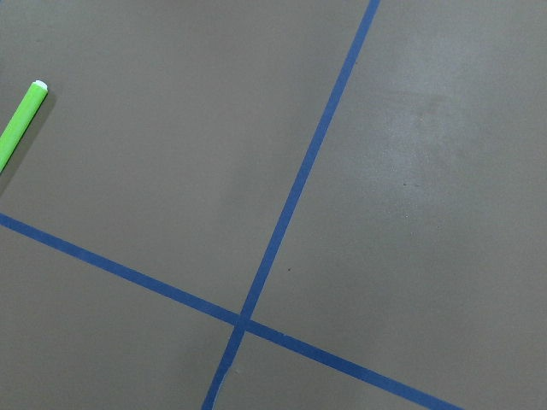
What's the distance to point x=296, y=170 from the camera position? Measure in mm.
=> 372 mm
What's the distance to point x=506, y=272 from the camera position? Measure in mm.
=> 336 mm
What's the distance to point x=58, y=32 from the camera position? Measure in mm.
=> 430 mm
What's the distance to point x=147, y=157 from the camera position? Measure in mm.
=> 386 mm
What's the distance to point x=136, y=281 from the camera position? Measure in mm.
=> 358 mm
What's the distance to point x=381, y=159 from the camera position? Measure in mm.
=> 369 mm
